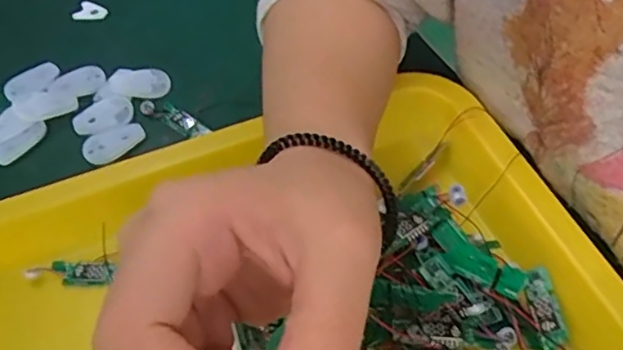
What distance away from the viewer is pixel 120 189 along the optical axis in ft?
1.01

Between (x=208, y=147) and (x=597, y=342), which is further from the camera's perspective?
(x=208, y=147)

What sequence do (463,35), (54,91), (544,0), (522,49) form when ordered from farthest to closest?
(54,91) → (463,35) → (522,49) → (544,0)

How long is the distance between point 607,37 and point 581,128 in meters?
0.04

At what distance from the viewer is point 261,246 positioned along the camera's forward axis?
16.1 centimetres

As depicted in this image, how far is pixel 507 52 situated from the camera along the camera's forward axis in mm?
288

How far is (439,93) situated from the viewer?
32.3cm

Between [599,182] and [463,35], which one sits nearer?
[599,182]

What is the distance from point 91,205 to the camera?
306mm

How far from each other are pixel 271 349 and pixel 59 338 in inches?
7.21

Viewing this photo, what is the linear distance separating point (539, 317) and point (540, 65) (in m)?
0.11

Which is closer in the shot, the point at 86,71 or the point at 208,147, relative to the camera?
the point at 208,147

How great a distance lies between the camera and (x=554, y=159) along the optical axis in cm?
28.0

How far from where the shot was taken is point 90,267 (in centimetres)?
30.4

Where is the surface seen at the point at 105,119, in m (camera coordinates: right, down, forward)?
(-0.125, -0.034, 0.371)

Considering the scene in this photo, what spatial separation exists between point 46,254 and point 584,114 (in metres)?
0.26

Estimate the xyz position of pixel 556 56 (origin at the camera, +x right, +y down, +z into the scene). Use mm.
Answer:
(98, -47, 244)

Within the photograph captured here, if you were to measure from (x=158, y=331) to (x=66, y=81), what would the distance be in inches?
11.91

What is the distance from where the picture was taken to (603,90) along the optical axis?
9.24 inches

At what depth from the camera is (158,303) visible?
0.13m

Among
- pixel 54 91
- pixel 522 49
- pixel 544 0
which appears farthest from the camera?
pixel 54 91

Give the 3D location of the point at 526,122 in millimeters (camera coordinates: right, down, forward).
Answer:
(106, -26, 301)

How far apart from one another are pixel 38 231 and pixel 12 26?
0.34 meters
